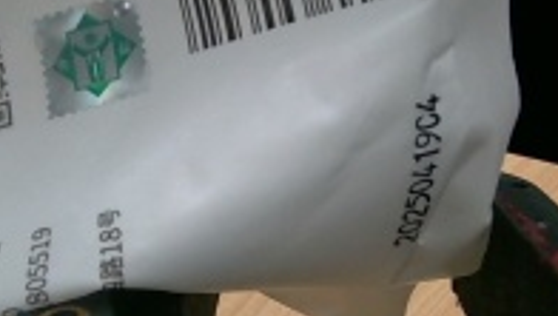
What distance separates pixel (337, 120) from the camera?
6.2 centimetres.
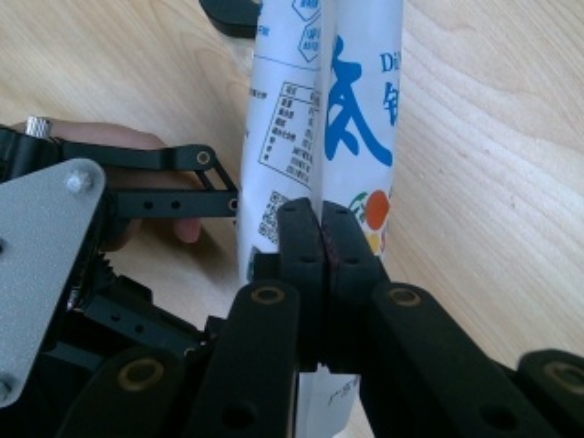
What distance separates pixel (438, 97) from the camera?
24.3 centimetres.
